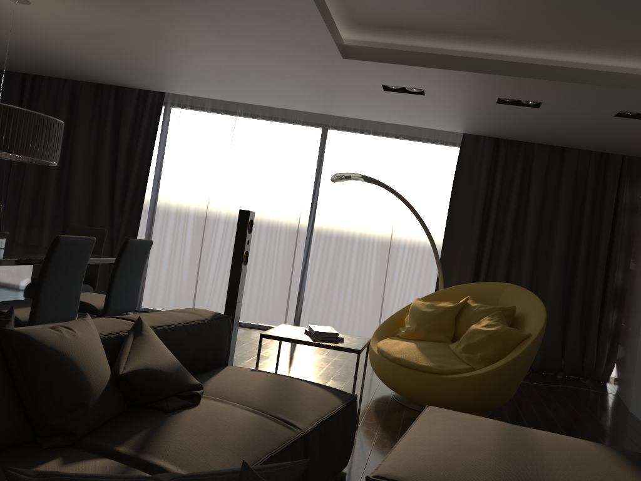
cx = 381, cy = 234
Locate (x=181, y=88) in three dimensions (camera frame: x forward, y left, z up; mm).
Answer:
(5775, 2094, 1535)

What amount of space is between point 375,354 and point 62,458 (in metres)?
2.95

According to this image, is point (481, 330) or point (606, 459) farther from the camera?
point (481, 330)

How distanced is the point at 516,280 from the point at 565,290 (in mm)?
578

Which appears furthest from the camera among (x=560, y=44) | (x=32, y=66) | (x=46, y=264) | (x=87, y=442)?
(x=32, y=66)

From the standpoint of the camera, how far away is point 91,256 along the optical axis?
4340 mm

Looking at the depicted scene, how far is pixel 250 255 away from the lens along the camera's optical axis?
21.3 feet

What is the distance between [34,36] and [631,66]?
189 inches

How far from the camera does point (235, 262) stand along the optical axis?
3.45 meters

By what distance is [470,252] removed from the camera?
602cm

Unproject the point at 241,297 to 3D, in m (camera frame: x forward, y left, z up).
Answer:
(3.51, 0.89, -0.40)

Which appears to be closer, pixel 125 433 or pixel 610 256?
pixel 125 433

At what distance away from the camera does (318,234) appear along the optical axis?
646 cm

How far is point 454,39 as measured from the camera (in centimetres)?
391

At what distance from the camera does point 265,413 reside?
227 centimetres

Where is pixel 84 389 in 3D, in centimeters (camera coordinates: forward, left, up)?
(178, 96, -50)

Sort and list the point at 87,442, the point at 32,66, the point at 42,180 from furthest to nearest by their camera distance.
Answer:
1. the point at 42,180
2. the point at 32,66
3. the point at 87,442

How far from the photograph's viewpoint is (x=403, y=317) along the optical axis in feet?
16.2

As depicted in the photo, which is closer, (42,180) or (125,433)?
(125,433)

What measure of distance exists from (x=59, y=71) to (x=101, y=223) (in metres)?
1.68

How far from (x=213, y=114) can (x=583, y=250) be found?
4514 mm

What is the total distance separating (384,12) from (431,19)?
31 cm

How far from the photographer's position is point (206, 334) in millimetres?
2840
